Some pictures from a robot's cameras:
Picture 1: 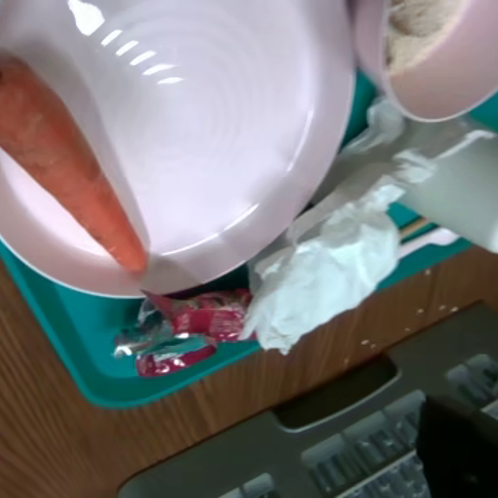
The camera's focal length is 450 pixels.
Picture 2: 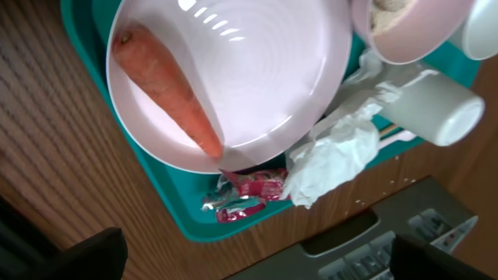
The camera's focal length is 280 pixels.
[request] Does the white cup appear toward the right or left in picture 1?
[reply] right
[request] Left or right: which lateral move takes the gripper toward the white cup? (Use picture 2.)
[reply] right
